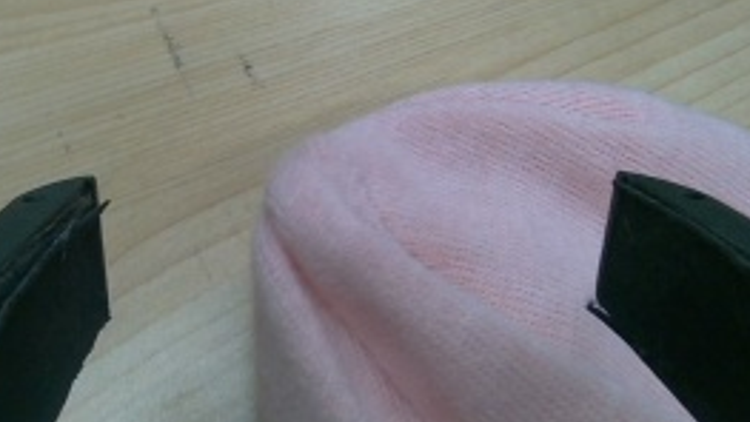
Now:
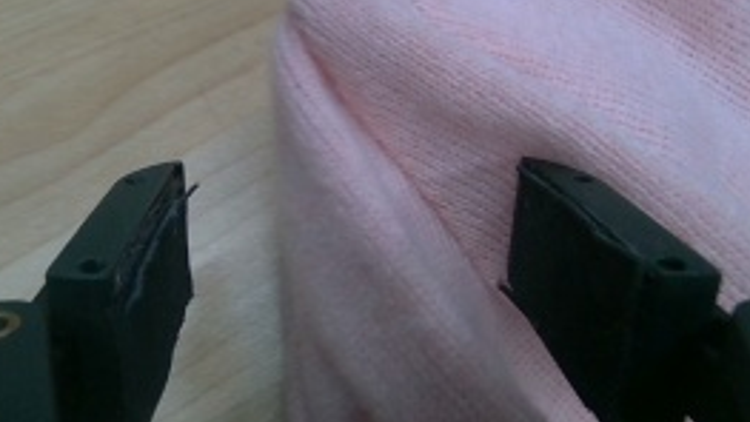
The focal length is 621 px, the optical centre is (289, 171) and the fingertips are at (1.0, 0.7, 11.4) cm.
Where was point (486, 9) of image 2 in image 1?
[431, 203]
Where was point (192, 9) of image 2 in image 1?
[191, 177]
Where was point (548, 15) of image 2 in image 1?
[484, 207]
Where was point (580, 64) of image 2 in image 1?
[507, 252]
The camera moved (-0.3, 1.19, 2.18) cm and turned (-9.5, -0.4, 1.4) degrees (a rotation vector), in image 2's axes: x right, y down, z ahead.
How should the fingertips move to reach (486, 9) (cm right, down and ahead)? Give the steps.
In image 1: (431, 203)
Lens distortion: small
With the camera's turn undone = (431, 203) rotated by (9.5, 0.4, -1.4) degrees = (436, 96)
Disparity in y = 96 - 9 = 87 px
Pixels from centre = 96 - 171 = -75 px
Depth = (focal length × move down - pixels from centre × move ahead) / disparity = (621 × 1.19 - (-75) × 2.18) / 87 = (738.99 - (-163.5)) / 87 = 902.49 / 87 = 10.4 cm
Right of the camera = (x - centre x) × depth / focal length = (486 - 289) × 10.4 / 621 = 3.3 cm
Down from the camera = (y - centre y) × depth / focal length = (9 - 171) × 10.4 / 621 = -2.7 cm
From the fingertips = (right, down, depth) - fingertips = (3.3, -2.7, 10.4) - (1.0, 0.7, 11.4) = (2.3, -3.4, -1.0) cm
Is that point where the fingertips would close? no
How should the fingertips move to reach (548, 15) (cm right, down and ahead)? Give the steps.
In image 1: (484, 207)
Lens distortion: small
With the camera's turn undone = (484, 207) rotated by (9.5, 0.4, -1.4) degrees = (489, 99)
Disparity in y = 99 - 15 = 84 px
Pixels from centre = 99 - 171 = -72 px
Depth = (focal length × move down - pixels from centre × move ahead) / disparity = (621 × 1.19 - (-72) × 2.18) / 84 = (738.99 - (-156.96)) / 84 = 895.95 / 84 = 10.7 cm
Right of the camera = (x - centre x) × depth / focal length = (548 - 289) × 10.7 / 621 = 4.5 cm
Down from the camera = (y - centre y) × depth / focal length = (15 - 171) × 10.7 / 621 = -2.7 cm
From the fingertips = (right, down, depth) - fingertips = (4.5, -2.7, 10.7) - (1.0, 0.7, 11.4) = (3.5, -3.4, -0.7) cm
Is that point where the fingertips would close? no
